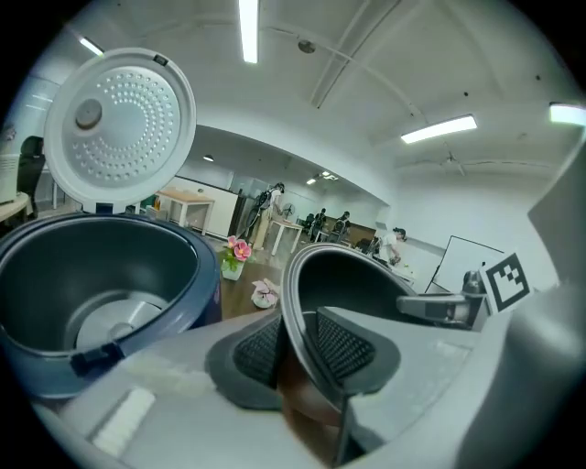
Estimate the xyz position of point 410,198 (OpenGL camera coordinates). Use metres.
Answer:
(2.692, 0.993, -2.686)

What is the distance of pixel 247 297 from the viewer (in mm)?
393

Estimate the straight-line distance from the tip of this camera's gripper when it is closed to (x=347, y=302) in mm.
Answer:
142

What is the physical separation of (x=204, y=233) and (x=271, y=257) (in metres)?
1.449

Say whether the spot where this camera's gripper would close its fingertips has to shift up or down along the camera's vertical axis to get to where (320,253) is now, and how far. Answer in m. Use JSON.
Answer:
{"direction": "up", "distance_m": 0.038}

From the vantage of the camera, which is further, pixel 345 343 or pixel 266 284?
pixel 266 284

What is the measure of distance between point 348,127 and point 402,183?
197.5 cm

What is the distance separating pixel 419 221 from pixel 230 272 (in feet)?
11.450

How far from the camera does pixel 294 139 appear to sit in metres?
2.416

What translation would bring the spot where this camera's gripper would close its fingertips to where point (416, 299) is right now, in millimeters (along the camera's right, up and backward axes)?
(148, -26, -31)

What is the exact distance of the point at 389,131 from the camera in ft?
6.992

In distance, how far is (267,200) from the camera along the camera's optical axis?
263.5cm

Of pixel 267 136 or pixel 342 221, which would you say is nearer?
pixel 267 136

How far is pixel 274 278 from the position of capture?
56.9 centimetres

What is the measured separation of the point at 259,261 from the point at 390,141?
352.7 centimetres

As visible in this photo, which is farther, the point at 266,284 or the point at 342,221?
the point at 342,221

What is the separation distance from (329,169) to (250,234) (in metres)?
2.319

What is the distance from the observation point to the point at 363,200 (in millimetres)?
4454

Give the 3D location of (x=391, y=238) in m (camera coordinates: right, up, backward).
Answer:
(1.748, 0.024, -2.294)

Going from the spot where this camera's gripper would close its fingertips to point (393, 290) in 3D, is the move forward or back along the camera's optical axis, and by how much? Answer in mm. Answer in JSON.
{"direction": "forward", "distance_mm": 85}

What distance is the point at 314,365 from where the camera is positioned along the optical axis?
0.070 metres

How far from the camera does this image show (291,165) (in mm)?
5146

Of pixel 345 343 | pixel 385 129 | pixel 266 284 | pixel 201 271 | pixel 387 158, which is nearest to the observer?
pixel 345 343

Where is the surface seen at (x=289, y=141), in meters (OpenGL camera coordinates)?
(-0.154, 1.961, -2.411)

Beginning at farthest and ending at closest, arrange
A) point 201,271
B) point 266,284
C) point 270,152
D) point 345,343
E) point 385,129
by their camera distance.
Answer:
point 270,152 → point 385,129 → point 266,284 → point 201,271 → point 345,343

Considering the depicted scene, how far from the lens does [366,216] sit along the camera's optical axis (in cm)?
410.9

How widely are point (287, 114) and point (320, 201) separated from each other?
146.23 inches
